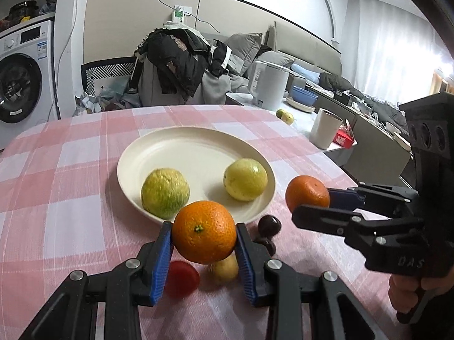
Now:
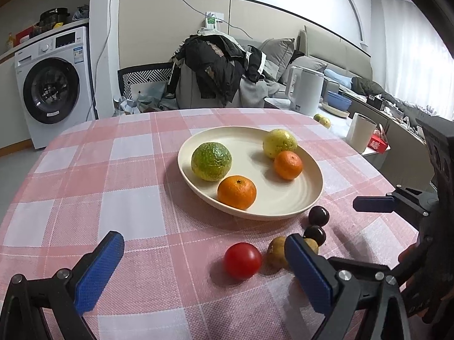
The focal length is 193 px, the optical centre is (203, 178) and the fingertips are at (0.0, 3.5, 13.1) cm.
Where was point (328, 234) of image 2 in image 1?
[280, 244]
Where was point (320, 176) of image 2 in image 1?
[273, 179]
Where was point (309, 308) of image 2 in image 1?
[263, 320]
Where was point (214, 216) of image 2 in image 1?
[153, 229]
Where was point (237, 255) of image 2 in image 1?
[175, 274]
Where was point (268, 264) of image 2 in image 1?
[209, 282]
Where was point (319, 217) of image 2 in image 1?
[269, 227]
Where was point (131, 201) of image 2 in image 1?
[74, 212]
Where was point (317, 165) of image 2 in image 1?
[270, 168]
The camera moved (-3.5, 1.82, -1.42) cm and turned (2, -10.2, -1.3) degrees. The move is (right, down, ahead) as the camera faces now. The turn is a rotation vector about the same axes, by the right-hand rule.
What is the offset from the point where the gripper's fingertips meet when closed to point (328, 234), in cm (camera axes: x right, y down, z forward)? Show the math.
Match in image 1: (280, 244)
Lens distortion: too large to triangulate
Depth ≈ 21.3 cm
Right of the camera ≈ 17.0 cm
Down from the camera ≈ 7.7 cm
Offset = (right, down, depth) - fingertips = (17.0, 7.7, 21.3) - (0.0, 3.5, 13.1) = (17.0, 4.2, 8.2) cm
Would the fingertips close on that exact spot? no
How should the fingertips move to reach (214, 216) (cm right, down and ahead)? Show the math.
Match in image 1: (153, 229)
Lens distortion: too large to triangulate
Depth ≈ 23.8 cm
Right of the camera ≈ 1.3 cm
Down from the camera ≈ 4.9 cm
Offset = (right, down, depth) - fingertips = (1.3, 4.9, 23.8) - (0.0, 3.5, 13.1) = (1.3, 1.4, 10.7) cm
Would the fingertips close on that exact spot? no
